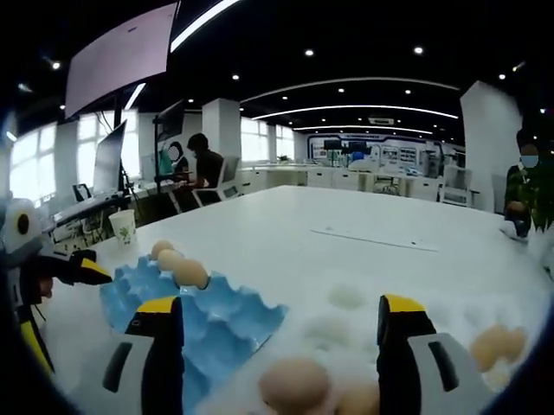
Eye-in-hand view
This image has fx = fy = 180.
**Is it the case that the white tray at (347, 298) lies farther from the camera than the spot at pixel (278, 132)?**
No.

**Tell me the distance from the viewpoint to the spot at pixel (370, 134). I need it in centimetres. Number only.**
554.6

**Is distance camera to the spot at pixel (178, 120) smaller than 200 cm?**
Yes.

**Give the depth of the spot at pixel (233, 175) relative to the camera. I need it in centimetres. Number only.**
210.4

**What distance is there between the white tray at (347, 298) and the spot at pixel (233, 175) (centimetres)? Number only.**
211.2

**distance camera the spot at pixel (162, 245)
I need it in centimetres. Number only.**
23.7

